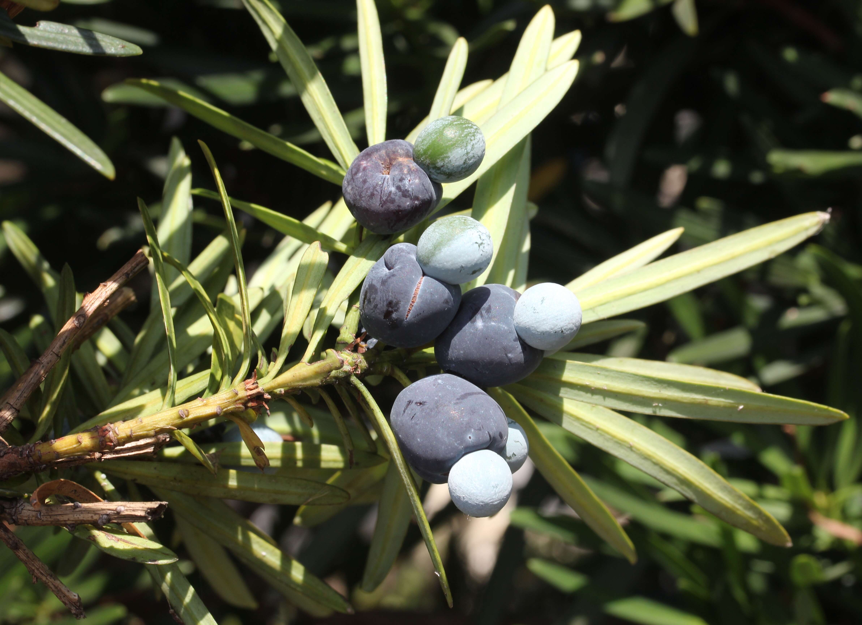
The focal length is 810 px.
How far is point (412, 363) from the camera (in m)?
0.15
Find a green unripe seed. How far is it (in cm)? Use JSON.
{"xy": [449, 148], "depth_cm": 12.9}
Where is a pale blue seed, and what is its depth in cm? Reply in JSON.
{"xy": [454, 249], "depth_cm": 12.5}
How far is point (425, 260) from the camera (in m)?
0.13
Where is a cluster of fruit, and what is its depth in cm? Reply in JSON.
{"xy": [451, 316], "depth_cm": 13.1}
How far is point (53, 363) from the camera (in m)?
0.14
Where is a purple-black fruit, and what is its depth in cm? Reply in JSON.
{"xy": [446, 424], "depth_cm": 12.4}
